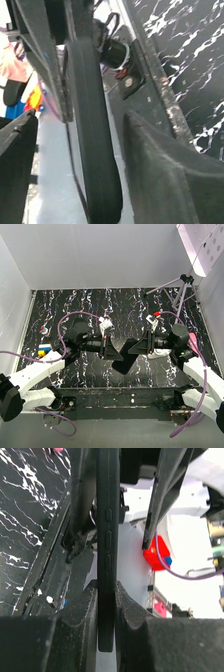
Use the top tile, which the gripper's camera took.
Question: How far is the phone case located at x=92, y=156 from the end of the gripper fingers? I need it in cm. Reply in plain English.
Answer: 5.6 cm.

